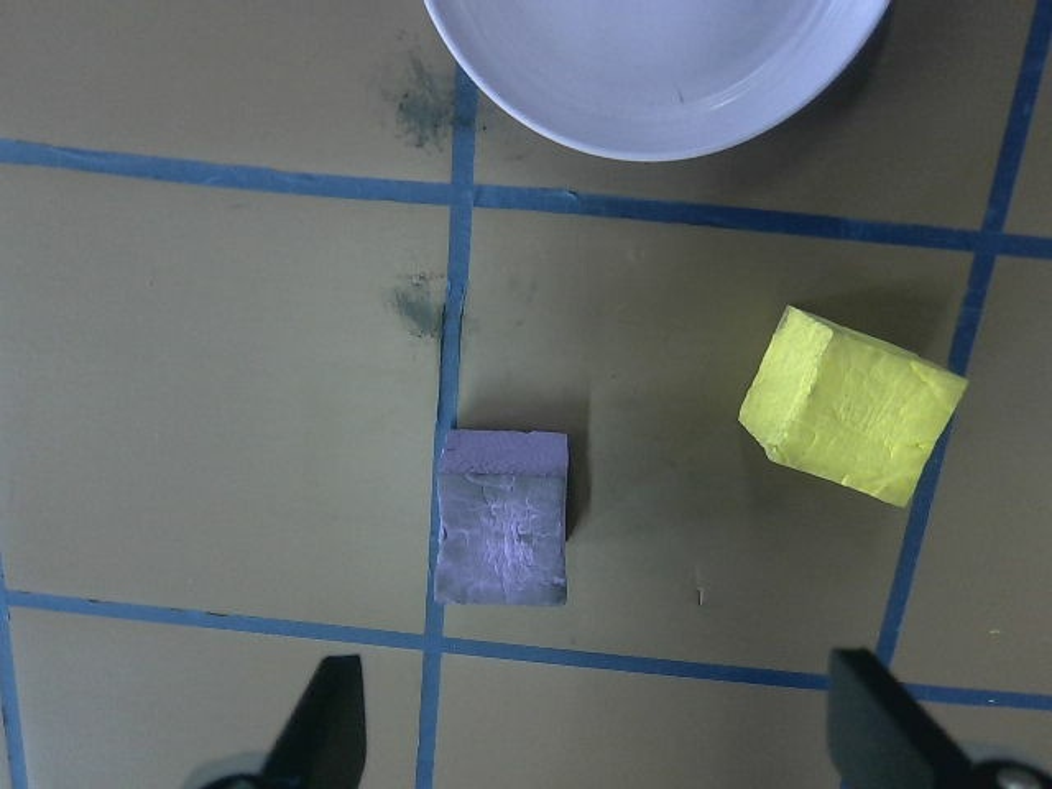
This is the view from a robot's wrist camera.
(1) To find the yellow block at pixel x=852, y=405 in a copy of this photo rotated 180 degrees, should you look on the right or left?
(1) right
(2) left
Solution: (2) left
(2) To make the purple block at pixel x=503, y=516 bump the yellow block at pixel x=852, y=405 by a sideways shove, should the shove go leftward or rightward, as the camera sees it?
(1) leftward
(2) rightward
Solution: (2) rightward
